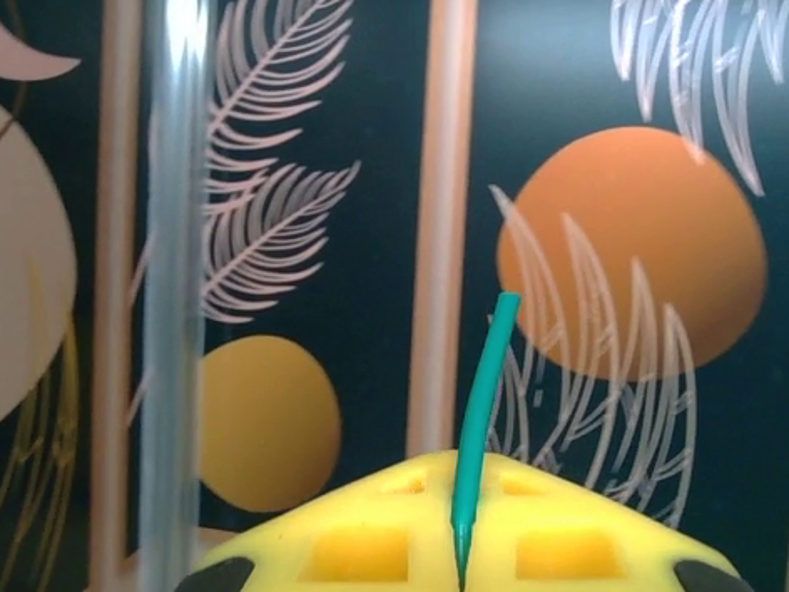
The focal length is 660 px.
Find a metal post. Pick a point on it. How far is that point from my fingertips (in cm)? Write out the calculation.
Where the fingertips would meet: at (464, 485), depth ≈ 9.4 cm
Metal post: at (181, 81), depth ≈ 62.4 cm
Ahead = object depth - fingertip depth = 62.4 - 9.4 = 53.0 cm
Right of the fingertips ≈ -26.1 cm
Down from the fingertips ≈ -18.9 cm
Total distance = √(ahead² + right² + down²) = √(53.0² + (-26.1)² + (-18.9)²) = 62.0 cm
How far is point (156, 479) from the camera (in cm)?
63.7
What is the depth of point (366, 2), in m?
0.619
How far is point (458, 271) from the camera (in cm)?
61.5
